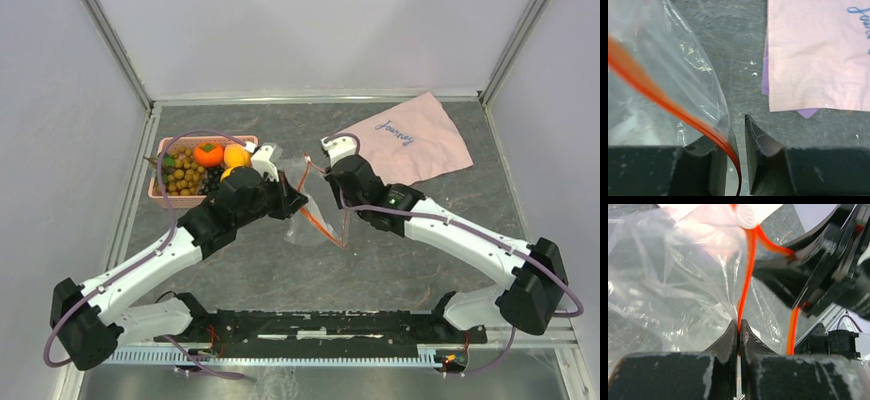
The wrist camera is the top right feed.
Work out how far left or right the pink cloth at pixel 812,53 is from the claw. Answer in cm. 16.1 centimetres right.
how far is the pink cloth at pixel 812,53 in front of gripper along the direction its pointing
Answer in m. 0.208 metres.
